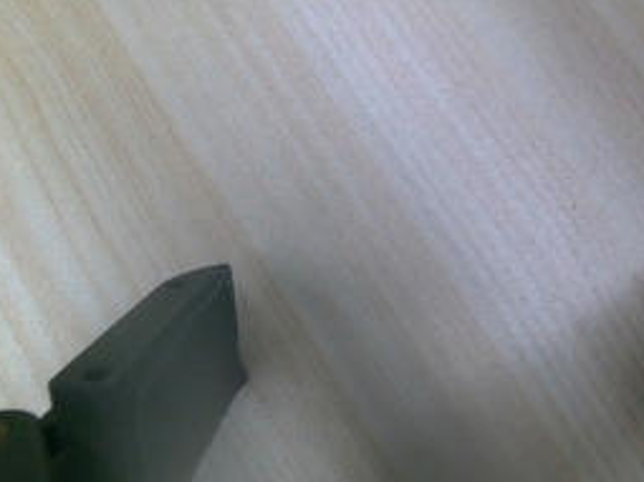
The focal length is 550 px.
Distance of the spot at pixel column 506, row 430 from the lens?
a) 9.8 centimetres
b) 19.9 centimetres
a

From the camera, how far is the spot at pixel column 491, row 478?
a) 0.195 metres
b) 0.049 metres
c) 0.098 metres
c

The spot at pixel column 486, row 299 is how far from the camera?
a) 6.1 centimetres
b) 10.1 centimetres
b

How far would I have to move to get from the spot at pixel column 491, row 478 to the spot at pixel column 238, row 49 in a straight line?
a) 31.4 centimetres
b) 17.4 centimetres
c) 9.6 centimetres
c

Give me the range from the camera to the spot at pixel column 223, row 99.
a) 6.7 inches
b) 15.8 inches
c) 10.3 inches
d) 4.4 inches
d

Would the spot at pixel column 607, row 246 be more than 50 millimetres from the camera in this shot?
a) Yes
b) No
a

